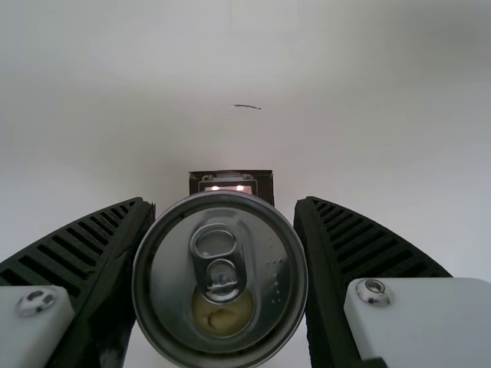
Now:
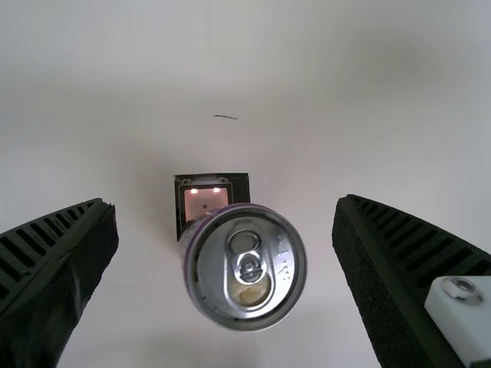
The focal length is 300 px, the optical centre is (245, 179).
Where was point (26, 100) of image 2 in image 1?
[38, 93]
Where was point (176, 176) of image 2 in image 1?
[190, 173]
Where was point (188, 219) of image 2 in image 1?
hidden
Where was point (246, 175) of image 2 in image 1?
[270, 172]
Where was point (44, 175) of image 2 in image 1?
[55, 171]
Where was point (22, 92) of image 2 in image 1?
[35, 84]
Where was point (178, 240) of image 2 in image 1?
hidden
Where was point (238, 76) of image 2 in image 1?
[263, 60]
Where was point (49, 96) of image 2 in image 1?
[61, 87]
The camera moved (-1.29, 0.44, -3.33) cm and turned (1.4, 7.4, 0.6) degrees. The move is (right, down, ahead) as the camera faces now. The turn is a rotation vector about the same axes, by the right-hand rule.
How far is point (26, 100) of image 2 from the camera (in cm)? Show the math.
Same point in image 1: (38, 93)
Lens distortion: small
With the camera's turn undone = (38, 93) rotated by (-1.4, -7.4, -0.6) degrees = (-24, 95)
Shift in x = -24 - 26 = -50 px
Pixels from centre = -24 - 245 = -269 px
Depth = (focal length * move right - pixels from centre * move ahead) / shift = (300 * (-1.29) - (-269) * (-3.33)) / (-50) = (-387 - 895.77) / (-50) = -1282.77 / (-50) = 25.7 cm
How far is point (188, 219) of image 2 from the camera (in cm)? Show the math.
Same point in image 1: hidden, so can't triangulate
Depth by eye ~ 27.7 cm
